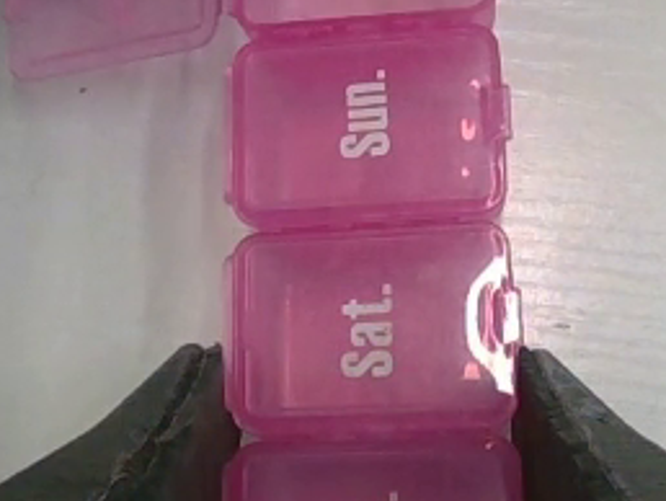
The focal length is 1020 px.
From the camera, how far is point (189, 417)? Its depth is about 11.4 cm.
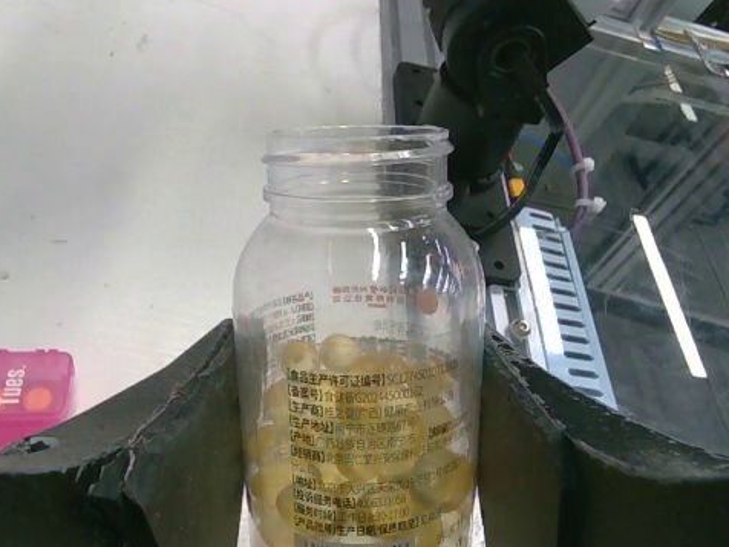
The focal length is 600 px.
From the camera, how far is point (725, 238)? Its depth is about 44.4 cm.
